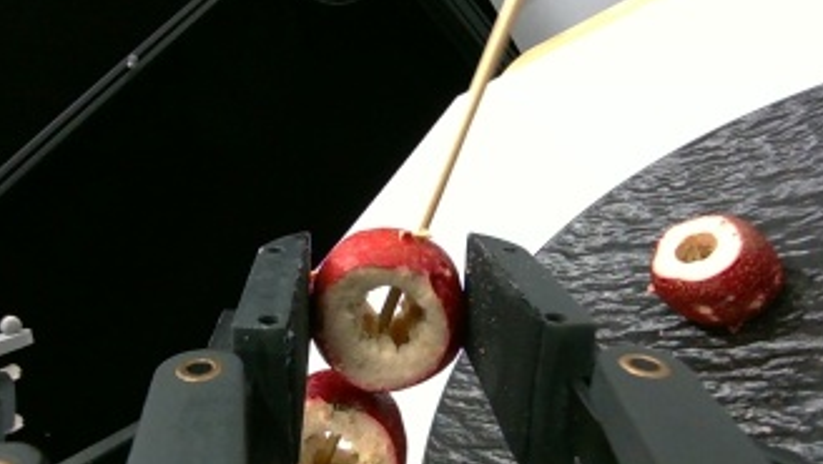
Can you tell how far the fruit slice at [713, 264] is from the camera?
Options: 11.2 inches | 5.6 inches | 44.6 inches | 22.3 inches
5.6 inches
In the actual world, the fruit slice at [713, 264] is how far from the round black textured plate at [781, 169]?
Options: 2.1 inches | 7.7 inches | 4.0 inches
2.1 inches
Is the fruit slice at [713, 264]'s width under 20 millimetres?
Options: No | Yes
No
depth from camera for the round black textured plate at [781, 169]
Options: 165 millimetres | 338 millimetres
165 millimetres
